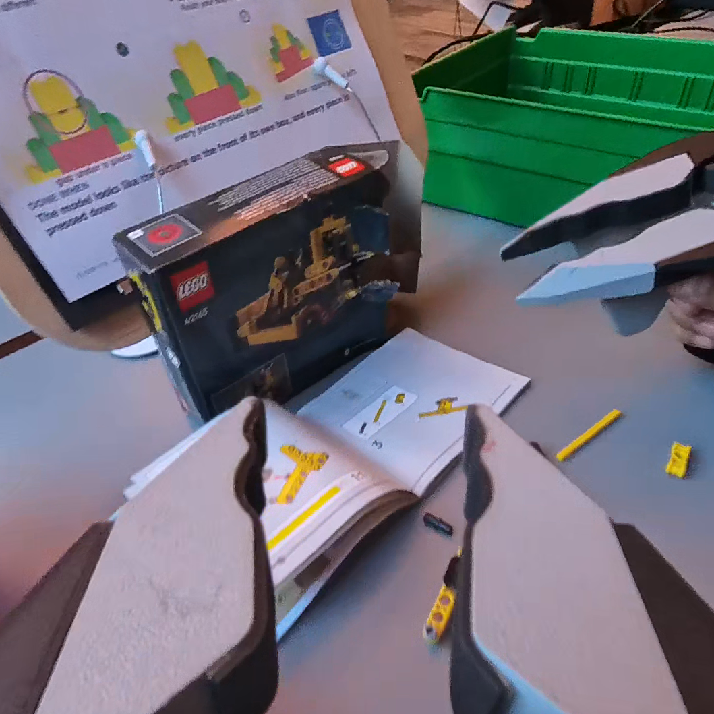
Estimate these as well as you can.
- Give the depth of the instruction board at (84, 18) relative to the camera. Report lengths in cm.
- The camera is 33.4 centimeters from the instruction board at (84, 18).
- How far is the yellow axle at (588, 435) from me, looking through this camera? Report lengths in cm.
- I'd estimate 30.9 centimeters.
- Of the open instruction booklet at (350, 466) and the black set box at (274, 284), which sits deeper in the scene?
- That would be the black set box.
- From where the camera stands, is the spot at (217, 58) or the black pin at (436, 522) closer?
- The black pin at (436, 522) is closer to the camera.
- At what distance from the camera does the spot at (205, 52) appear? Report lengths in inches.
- I'd estimate 14.7 inches.
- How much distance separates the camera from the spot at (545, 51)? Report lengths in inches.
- About 24.7 inches.
